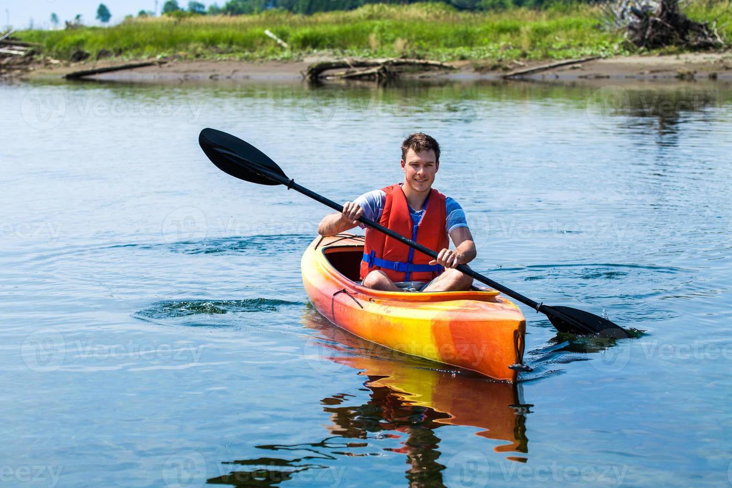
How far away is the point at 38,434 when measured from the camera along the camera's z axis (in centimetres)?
420

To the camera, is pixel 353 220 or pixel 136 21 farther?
pixel 136 21

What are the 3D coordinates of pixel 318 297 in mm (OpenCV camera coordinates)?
(-327, 373, 6064)

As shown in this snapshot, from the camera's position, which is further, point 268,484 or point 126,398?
point 126,398

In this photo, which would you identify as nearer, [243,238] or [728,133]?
[243,238]

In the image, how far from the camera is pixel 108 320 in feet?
19.6

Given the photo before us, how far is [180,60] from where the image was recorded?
28628 millimetres

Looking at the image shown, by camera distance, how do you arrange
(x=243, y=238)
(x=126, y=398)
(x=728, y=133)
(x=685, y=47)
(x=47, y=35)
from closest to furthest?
(x=126, y=398) < (x=243, y=238) < (x=728, y=133) < (x=685, y=47) < (x=47, y=35)

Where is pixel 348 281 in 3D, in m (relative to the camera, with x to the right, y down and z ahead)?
(-0.11, 0.25, 5.73)

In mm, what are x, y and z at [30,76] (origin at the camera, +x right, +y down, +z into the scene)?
(-11469, -5716, 29950)

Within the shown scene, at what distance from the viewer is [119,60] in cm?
2974

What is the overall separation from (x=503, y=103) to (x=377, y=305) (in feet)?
46.8

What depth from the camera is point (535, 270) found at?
717 cm

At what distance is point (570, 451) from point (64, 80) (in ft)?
90.9

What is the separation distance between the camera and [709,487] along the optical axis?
11.8 ft

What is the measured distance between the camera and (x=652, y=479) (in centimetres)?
367

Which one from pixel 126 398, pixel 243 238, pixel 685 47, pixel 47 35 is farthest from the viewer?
pixel 47 35

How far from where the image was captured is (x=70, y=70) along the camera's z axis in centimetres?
2967

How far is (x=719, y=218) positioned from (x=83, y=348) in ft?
20.6

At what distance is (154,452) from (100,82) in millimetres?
25224

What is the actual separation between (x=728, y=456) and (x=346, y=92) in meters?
19.8

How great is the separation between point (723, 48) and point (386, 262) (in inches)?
850

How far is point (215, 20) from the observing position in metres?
34.3
